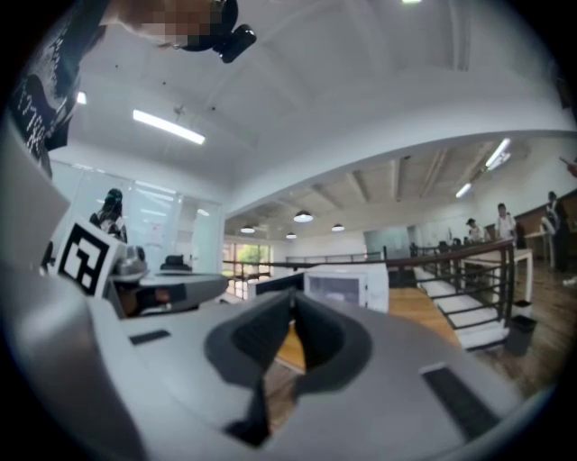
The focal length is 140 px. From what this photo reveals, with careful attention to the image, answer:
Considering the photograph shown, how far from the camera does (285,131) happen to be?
232.8 cm

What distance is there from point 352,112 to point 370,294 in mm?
2232

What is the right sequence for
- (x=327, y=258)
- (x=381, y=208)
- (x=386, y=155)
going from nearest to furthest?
1. (x=386, y=155)
2. (x=381, y=208)
3. (x=327, y=258)

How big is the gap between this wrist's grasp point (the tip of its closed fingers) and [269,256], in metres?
5.834

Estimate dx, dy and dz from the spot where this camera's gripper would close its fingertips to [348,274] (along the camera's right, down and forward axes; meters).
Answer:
(0.283, 0.168, 0.486)

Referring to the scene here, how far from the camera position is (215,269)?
289.0 cm

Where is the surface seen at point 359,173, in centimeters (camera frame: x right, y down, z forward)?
(207.2, -162.7, 363.8)

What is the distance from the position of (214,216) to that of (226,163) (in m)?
1.517

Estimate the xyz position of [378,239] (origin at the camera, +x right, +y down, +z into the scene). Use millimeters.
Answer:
(3537, 465, 4866)

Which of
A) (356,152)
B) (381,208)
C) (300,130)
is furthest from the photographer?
(381,208)

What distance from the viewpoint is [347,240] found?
5417 mm

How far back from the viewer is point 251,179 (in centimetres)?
278.9

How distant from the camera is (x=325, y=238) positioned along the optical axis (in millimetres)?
6003

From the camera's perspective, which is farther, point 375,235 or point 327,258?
point 327,258

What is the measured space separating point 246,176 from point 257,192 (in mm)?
751

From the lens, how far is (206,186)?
9.554ft

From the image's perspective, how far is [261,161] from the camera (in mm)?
2689

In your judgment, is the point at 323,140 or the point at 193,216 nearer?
the point at 323,140

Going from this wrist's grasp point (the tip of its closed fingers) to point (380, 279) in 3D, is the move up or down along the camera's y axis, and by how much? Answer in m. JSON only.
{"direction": "down", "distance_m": 0.164}

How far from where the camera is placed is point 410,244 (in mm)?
4042

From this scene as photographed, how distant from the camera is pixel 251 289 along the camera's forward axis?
1.410ft

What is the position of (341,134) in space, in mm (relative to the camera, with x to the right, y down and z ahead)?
(702, -1277, 1578)

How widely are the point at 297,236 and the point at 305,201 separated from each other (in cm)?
167.4

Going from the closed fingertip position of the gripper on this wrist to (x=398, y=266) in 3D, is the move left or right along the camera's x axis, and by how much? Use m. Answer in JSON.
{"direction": "right", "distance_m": 1.080}

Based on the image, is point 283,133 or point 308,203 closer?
point 283,133

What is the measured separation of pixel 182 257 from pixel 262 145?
274.1 cm

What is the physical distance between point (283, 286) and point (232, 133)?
2.947 metres
